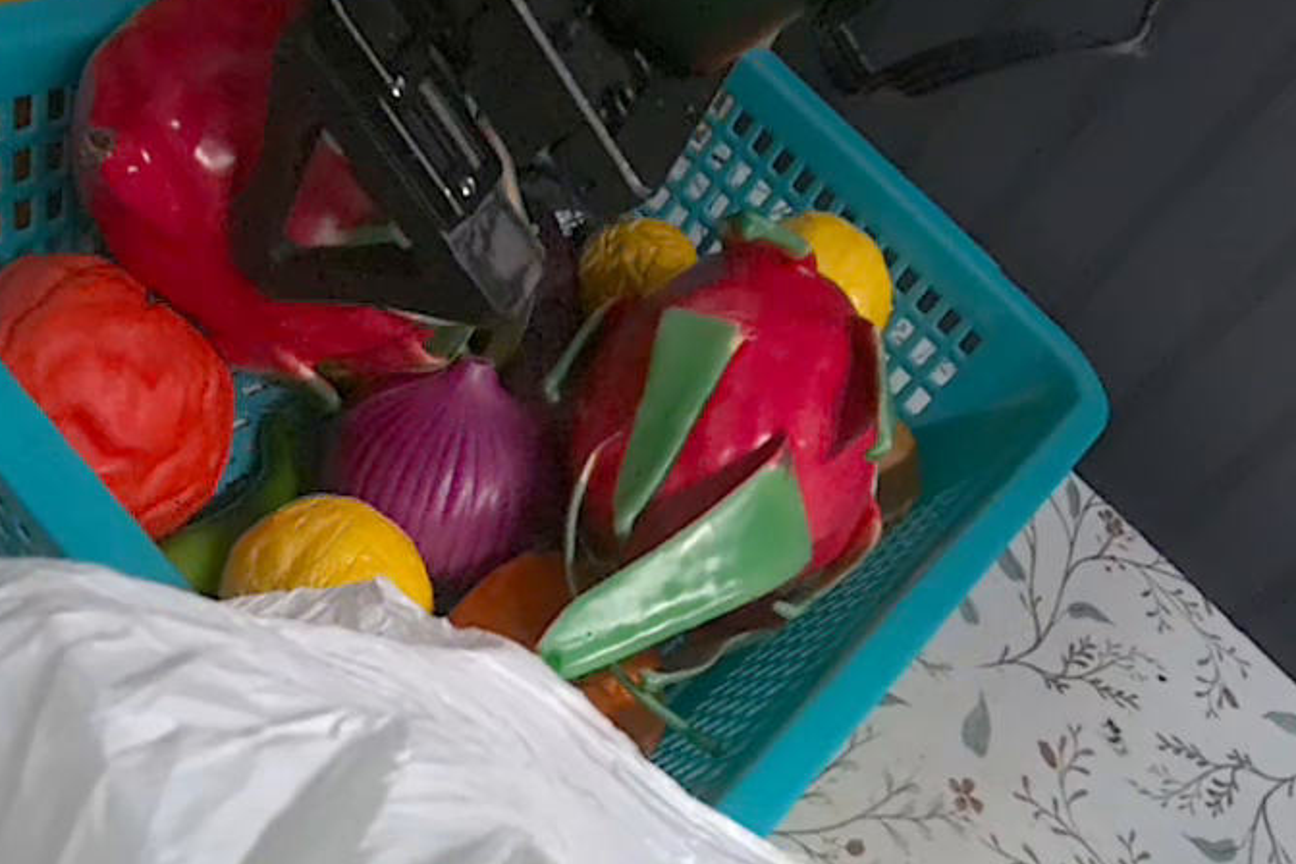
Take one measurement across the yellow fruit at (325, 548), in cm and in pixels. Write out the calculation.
True size ≈ 4.8 cm
Edges: (236, 543), (417, 555)
Size in pixels = √((417 − 236)² + (555 − 543)²) = 181 px
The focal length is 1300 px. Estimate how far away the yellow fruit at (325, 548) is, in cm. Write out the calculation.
Distance = focal length × true size ÷ size in pixels = 1300 × 4.8 ÷ 181 = 34.5 cm
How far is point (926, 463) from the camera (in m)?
0.478
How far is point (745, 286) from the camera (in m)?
0.359
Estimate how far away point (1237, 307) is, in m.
0.613
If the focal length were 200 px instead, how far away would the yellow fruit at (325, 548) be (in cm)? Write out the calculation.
Distance = focal length × true size ÷ size in pixels = 200 × 4.8 ÷ 181 = 5.3 cm
